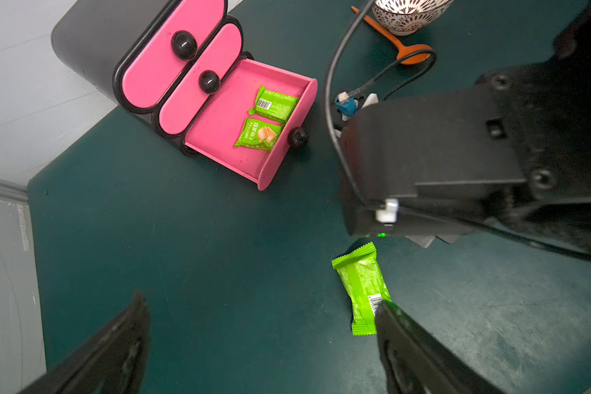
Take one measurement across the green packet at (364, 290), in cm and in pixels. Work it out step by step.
Real size ≈ 4.0 cm
Edges: (349, 295), (385, 284)
Size in the image = √((385 − 349)² + (295 − 284)²) = 38 px
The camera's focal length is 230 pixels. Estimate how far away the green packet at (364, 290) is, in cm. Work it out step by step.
Distance from the camera = focal length × real size / size in the image = 230 × 4.0 / 38 = 24.2 cm
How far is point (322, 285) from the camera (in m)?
0.281
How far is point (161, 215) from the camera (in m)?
0.386
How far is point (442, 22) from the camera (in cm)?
34.6
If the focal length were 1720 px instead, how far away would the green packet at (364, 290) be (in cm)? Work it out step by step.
Distance from the camera = focal length × real size / size in the image = 1720 × 4.0 / 38 = 181.1 cm
